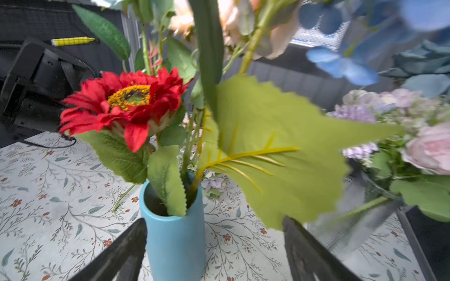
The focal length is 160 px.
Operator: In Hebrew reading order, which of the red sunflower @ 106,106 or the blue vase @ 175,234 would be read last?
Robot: the red sunflower
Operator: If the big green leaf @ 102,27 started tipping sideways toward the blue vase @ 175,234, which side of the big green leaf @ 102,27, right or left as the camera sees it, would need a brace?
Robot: right
